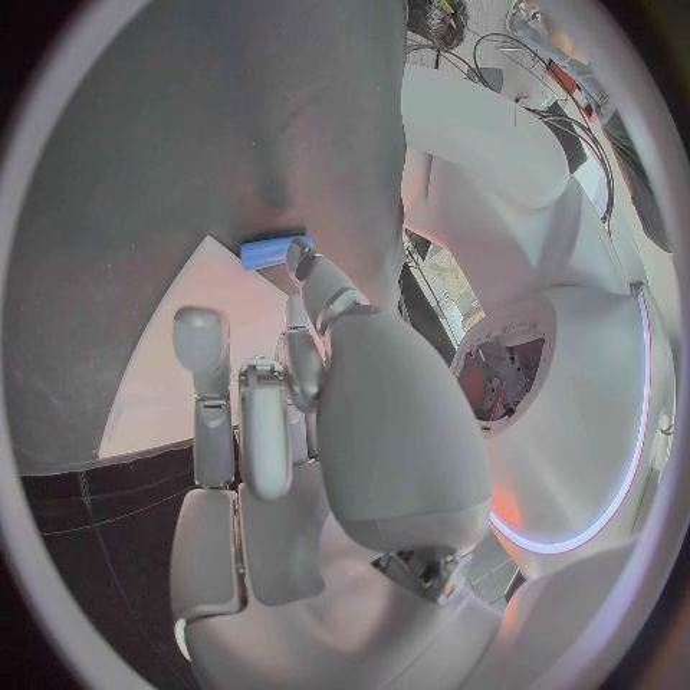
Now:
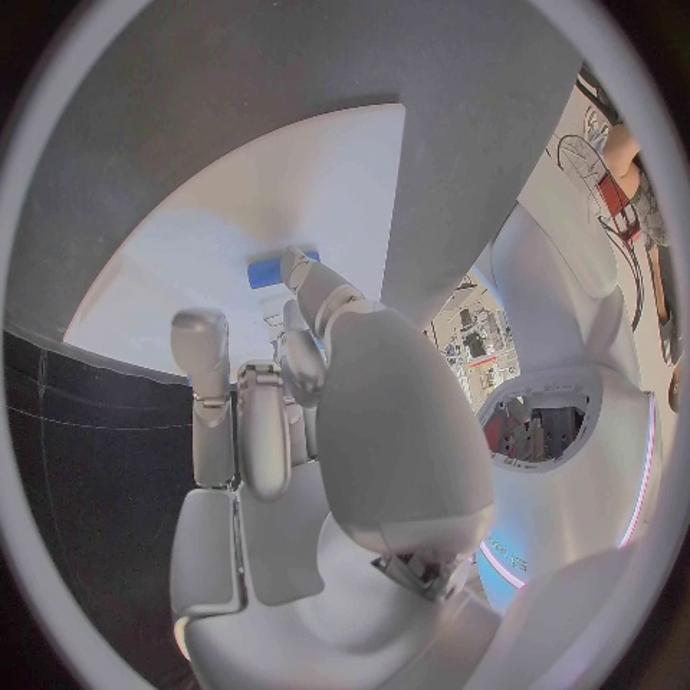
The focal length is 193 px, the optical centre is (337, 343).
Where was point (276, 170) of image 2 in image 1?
[172, 319]
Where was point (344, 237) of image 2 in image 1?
[242, 313]
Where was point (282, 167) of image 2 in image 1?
[173, 316]
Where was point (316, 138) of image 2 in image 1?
[178, 293]
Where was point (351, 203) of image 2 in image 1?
[228, 297]
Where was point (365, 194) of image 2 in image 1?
[233, 287]
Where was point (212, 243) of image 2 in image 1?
[166, 365]
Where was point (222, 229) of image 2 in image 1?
[166, 356]
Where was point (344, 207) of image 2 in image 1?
[226, 302]
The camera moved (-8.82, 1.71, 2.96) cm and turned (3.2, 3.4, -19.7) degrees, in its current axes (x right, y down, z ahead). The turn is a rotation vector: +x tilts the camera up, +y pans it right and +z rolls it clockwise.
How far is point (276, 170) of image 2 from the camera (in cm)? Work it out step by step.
Match in image 1: (172, 319)
Lens distortion: too large to triangulate
Depth by eye: about 7.6 cm
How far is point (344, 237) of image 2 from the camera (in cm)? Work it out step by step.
Match in image 1: (242, 313)
Lens distortion: too large to triangulate
Depth by eye: about 12.8 cm
